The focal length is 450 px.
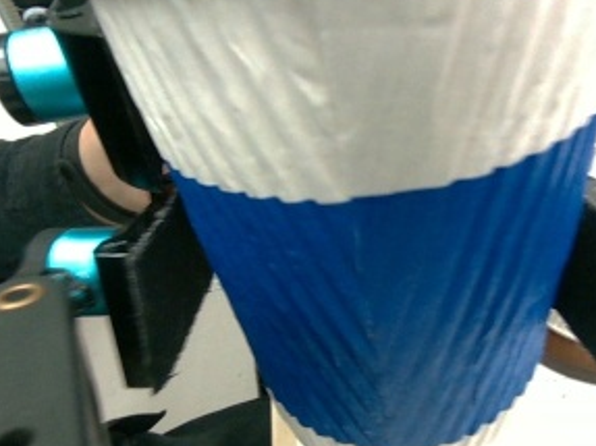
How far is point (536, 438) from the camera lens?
21.3 centimetres

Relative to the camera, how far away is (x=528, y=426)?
0.219 metres

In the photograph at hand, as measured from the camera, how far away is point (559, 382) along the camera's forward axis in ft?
0.770

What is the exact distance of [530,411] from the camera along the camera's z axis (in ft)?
0.738

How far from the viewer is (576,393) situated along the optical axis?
0.744ft
